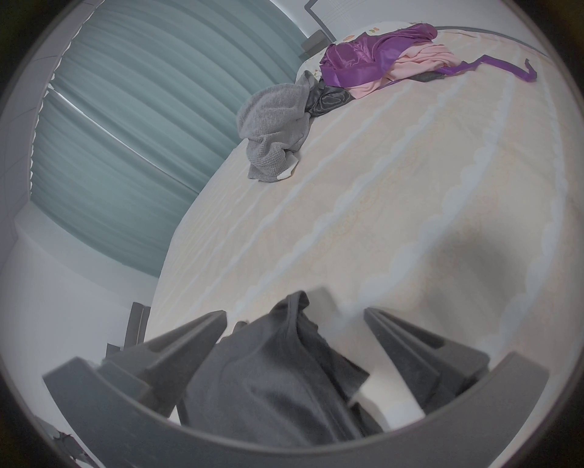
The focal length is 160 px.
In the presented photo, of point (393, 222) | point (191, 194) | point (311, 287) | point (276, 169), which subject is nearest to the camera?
point (393, 222)

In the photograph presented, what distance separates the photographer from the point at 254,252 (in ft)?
0.67

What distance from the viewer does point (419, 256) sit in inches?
3.27

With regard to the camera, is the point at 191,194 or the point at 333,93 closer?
the point at 333,93

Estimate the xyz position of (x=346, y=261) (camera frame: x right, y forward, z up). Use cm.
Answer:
(4.2, 11.7, -2.1)

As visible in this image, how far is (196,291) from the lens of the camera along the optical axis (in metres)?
0.28

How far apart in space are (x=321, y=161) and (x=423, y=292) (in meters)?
0.19

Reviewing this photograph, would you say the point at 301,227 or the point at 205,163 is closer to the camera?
the point at 301,227

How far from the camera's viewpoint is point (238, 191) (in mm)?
376

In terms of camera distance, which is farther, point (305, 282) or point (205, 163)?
point (205, 163)

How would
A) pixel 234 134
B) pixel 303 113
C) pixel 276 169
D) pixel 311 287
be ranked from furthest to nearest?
pixel 234 134 → pixel 303 113 → pixel 276 169 → pixel 311 287

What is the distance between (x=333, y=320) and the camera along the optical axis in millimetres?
102

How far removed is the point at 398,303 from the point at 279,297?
10.1 cm

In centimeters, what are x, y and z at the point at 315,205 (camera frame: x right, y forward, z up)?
(2.6, 16.7, 3.1)

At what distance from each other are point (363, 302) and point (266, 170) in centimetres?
21.8

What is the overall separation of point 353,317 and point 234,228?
0.25 m

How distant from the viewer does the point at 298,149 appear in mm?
264

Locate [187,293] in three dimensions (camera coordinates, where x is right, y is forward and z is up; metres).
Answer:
(-0.245, 0.315, -0.138)

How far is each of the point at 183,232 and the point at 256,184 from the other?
2.311 feet

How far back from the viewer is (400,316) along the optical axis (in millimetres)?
76

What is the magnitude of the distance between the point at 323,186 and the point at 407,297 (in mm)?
136

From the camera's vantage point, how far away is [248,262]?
0.20 meters

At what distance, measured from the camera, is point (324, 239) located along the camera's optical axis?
14.0cm
